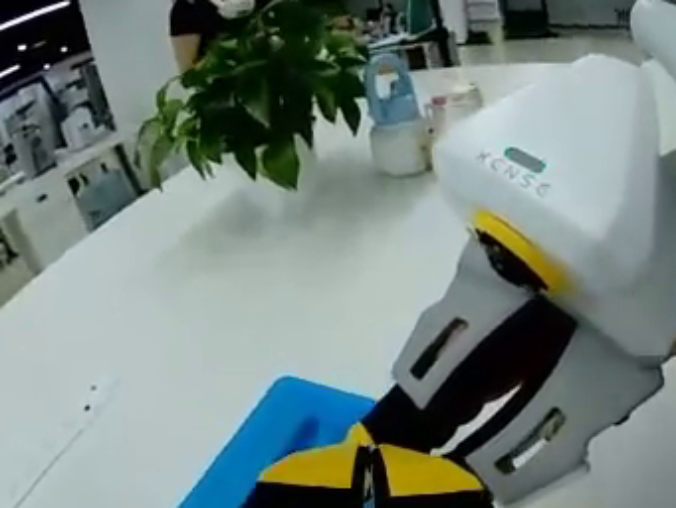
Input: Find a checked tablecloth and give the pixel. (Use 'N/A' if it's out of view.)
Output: N/A
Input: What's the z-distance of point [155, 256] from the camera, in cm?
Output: 70.0
